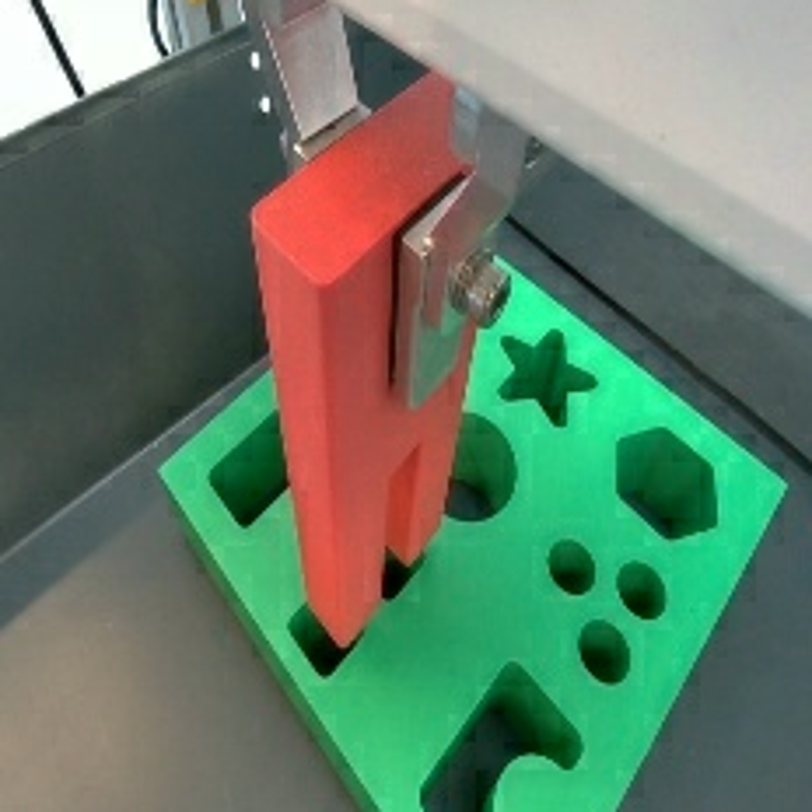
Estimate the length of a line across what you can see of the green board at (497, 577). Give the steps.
Real span ~ 24.4 cm
Edge pixels: (300, 705), (723, 431)
Span in the image = sqrt((723 - 300)**2 + (705 - 431)**2) = 504 px
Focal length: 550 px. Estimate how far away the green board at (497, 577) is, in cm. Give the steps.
Depth = focal length * real span / span in the image = 550 * 24.4 / 504 = 26.6 cm
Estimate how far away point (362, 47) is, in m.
0.354
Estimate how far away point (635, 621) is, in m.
0.242
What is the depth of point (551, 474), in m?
0.279
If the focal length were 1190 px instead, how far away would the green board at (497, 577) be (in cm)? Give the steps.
Depth = focal length * real span / span in the image = 1190 * 24.4 / 504 = 57.6 cm
